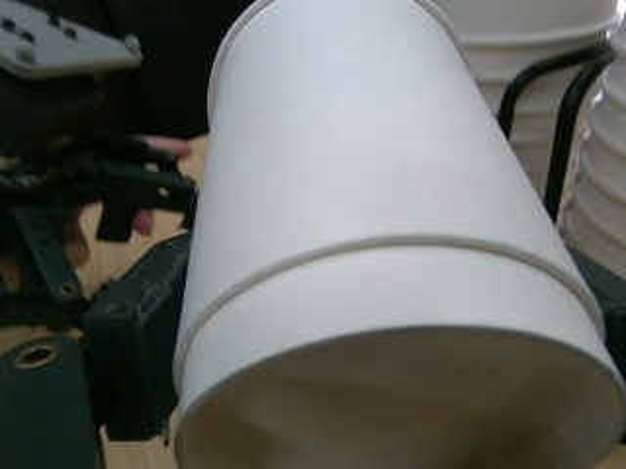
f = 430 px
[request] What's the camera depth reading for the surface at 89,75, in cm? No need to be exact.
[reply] 17cm
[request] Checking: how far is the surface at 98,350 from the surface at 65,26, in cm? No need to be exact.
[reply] 15cm
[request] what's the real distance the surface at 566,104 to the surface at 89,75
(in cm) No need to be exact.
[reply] 18cm
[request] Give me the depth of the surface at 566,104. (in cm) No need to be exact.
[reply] 16cm
